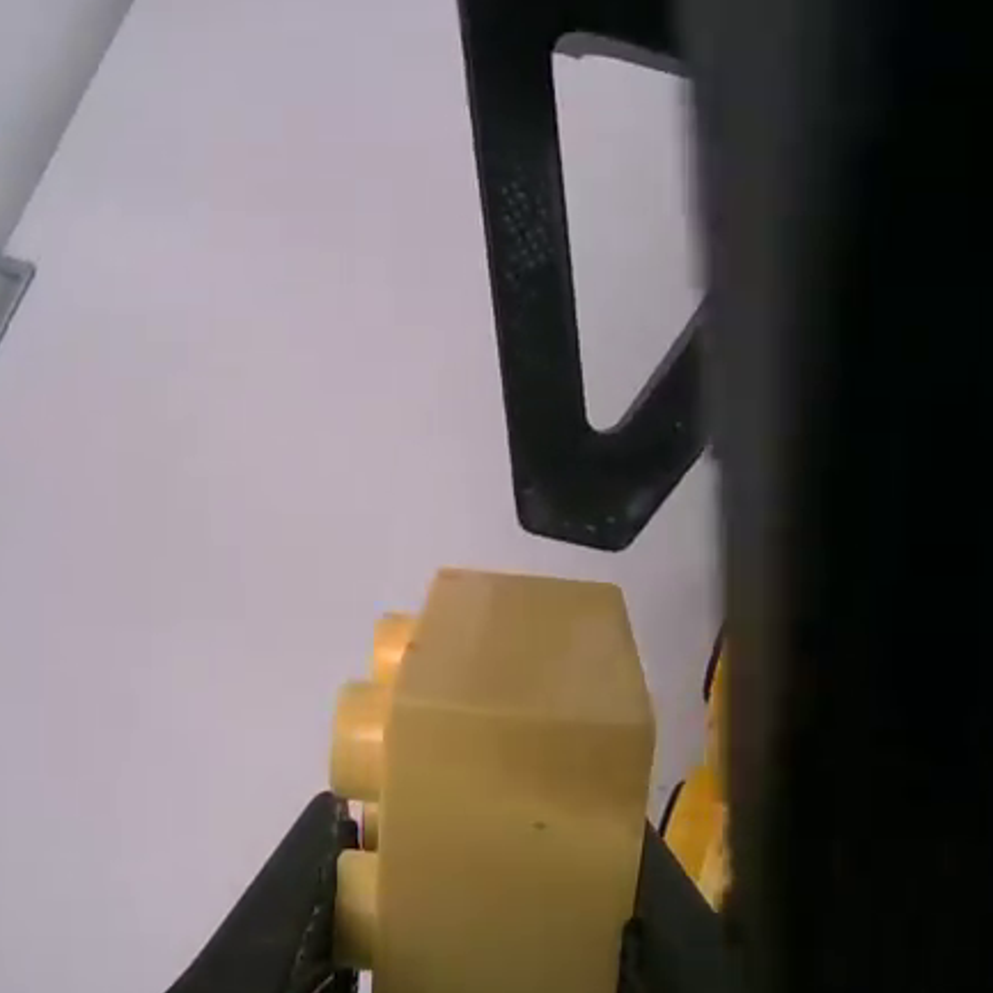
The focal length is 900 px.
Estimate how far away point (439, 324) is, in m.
0.331
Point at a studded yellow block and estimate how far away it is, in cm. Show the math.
Pixel: (498, 737)
Endpoints: (374, 815), (643, 815)
Size in pixels = 643 - 374 = 269 px
True size: about 1.9 cm
Depth = focal length * true size / size in pixels = 900 * 1.9 / 269 = 6.4 cm
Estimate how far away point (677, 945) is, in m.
0.062
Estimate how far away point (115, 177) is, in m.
0.432
